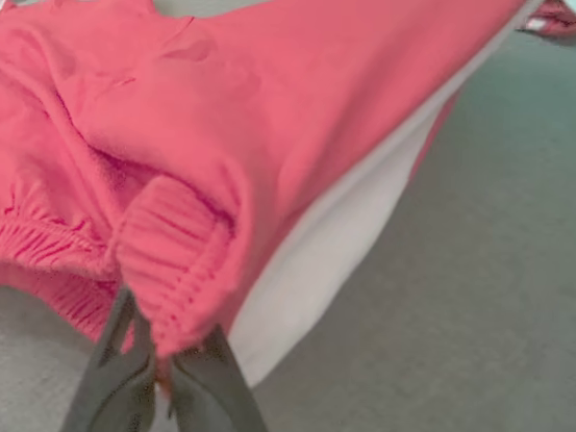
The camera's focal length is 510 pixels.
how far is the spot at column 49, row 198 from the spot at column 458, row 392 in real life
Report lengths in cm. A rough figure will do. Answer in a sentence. The direct distance between the spot at column 458, row 392 and the spot at column 49, row 198 works out to 16cm.
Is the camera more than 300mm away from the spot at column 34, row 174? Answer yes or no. No.
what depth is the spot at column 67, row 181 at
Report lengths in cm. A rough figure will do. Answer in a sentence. The spot at column 67, row 181 appears at a camera distance of 18cm.
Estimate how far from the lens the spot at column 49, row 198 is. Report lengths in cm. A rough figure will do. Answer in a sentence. The spot at column 49, row 198 is at a depth of 16cm.
